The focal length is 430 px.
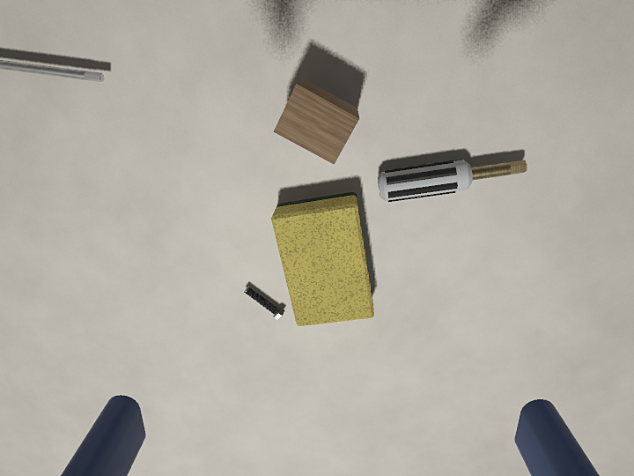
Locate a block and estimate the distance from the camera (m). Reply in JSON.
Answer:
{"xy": [317, 121], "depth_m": 0.235}

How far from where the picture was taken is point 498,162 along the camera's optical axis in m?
0.282

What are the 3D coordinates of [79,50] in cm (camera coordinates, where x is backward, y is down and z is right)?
(-27.1, -11.8, -14.9)

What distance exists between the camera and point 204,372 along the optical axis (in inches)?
14.51

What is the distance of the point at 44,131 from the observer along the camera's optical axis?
0.962 feet

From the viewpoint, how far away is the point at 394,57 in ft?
0.856

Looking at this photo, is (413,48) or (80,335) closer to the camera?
(413,48)

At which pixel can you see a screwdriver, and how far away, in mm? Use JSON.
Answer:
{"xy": [438, 178], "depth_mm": 269}

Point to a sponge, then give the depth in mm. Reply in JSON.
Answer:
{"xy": [324, 259], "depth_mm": 288}

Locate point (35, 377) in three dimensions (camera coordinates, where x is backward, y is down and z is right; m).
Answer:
(-0.384, 0.124, -0.251)

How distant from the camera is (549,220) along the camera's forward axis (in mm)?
295

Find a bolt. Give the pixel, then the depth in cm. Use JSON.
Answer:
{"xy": [265, 303], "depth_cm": 32.9}

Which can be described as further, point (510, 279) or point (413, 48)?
point (510, 279)

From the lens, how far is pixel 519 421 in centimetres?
10.9

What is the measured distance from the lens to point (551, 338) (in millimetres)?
333

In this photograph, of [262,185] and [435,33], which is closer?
[435,33]

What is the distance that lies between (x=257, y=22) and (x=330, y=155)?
0.311ft

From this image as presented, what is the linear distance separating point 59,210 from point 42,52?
0.107 m

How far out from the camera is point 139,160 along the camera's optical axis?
0.297 meters

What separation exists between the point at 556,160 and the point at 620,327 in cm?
14.6

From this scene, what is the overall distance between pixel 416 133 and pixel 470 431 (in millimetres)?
265
